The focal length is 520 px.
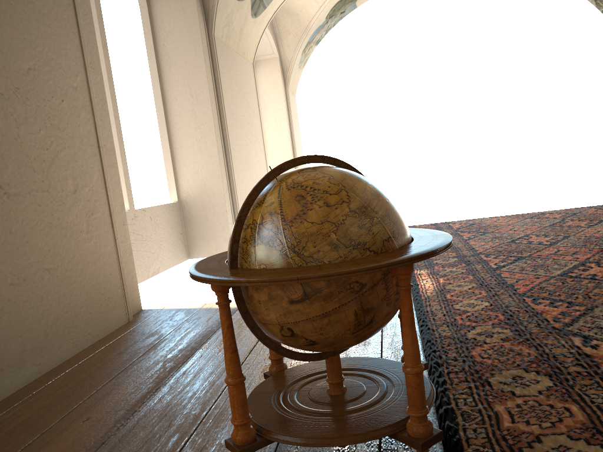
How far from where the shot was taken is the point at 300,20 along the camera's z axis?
53.8 feet

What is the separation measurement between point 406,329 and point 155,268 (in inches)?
282

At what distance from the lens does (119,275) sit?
5.65m

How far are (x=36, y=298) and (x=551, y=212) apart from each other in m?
9.00

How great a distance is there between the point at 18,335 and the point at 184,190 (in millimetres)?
6145

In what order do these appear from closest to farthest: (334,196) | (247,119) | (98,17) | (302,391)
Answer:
(334,196)
(302,391)
(98,17)
(247,119)

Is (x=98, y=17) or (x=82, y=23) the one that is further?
(x=98, y=17)

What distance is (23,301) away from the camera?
4167 millimetres

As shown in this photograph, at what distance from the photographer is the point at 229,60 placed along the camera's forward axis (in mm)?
10866

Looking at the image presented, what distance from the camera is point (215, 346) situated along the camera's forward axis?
4.44m

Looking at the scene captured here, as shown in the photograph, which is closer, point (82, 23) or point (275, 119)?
point (82, 23)

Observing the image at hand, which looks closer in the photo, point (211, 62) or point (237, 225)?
point (237, 225)

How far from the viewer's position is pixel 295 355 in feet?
8.21

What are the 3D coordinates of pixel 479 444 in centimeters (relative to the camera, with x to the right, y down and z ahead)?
(82, 96, 241)

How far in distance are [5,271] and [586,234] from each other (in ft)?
23.0

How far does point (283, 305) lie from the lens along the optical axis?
221 cm

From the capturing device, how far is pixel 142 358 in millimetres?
4378

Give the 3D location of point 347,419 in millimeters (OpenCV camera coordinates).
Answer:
(208, 826, 2348)

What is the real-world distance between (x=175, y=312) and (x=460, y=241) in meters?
4.46

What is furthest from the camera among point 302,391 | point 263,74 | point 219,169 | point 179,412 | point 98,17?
point 263,74

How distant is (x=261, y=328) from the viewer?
7.98 feet

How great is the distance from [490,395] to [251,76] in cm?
1113

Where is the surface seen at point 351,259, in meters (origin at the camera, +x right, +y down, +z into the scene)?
(0.21, 0.09, 2.16)
